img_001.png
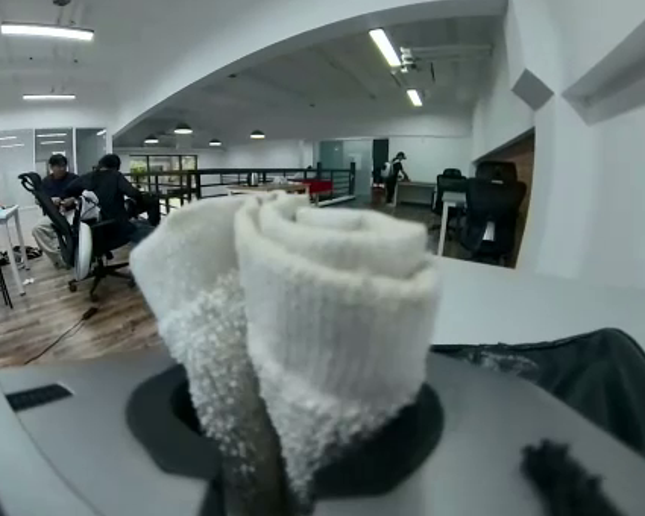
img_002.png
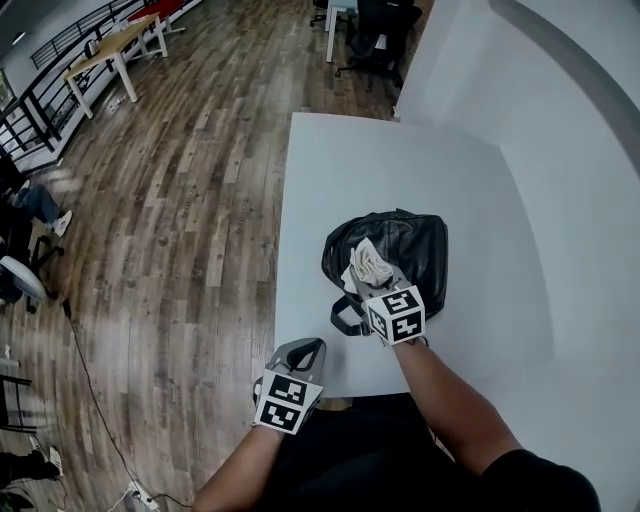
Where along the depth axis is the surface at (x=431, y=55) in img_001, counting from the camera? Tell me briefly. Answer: Looks like 2.37 m.
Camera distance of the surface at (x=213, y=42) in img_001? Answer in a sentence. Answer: I'd say 1.68 m.
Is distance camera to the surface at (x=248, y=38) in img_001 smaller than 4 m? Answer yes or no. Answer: Yes.
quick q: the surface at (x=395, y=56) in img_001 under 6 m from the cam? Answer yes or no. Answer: Yes.
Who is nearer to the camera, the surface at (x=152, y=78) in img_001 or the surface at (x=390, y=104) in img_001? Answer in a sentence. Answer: Pretty sure it's the surface at (x=152, y=78) in img_001.
